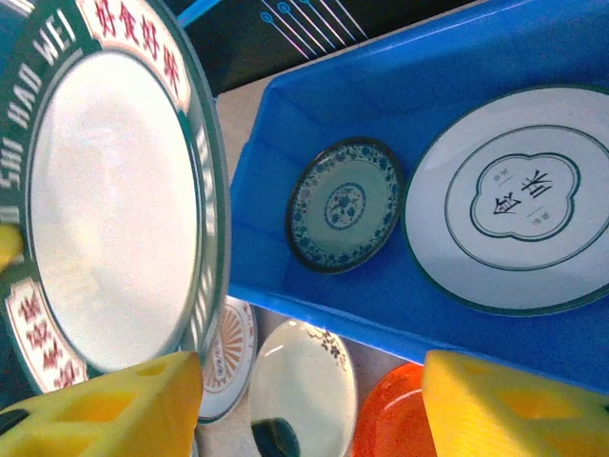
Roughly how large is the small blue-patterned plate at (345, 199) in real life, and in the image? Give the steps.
True size ≈ 14.7 cm
Opposite edges: (311, 267), (379, 142)
Size in pixels = √((379 − 311)² + (267 − 142)²) = 142 px
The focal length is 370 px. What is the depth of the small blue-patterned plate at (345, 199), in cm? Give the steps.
Depth = focal length × true size ÷ size in pixels = 370 × 14.7 ÷ 142 = 38.3 cm
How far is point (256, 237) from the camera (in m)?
0.415
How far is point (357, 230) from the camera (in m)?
0.379
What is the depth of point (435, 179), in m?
0.326
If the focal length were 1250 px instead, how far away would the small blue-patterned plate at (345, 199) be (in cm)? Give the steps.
Depth = focal length × true size ÷ size in pixels = 1250 × 14.7 ÷ 142 = 129.4 cm
